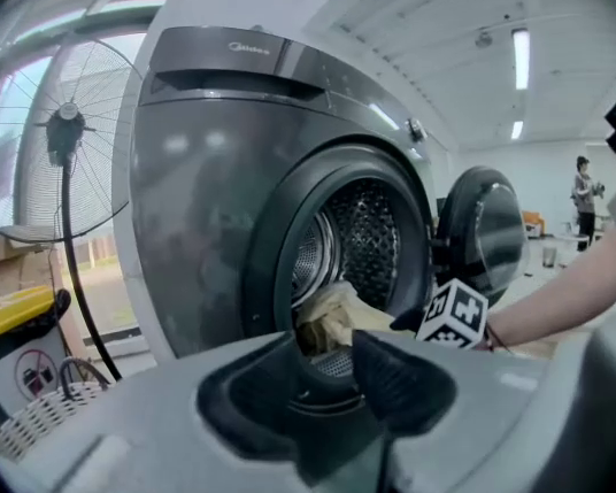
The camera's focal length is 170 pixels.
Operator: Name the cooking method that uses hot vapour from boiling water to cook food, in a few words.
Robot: Steaming
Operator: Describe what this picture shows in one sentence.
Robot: A gripper faces an open front-loading washing machine with a pale cloth in its doorway, while a person's arm reaches in from the right and a fan stands on the left.
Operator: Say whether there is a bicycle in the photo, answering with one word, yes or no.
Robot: No
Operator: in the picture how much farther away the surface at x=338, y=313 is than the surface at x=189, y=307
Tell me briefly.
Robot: Around 20.7cm, I think.
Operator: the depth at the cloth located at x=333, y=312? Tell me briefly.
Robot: About 33.5cm from the camera.
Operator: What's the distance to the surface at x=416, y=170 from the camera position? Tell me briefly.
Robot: 30.5cm.
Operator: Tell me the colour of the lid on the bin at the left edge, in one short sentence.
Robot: The lid is yellow.
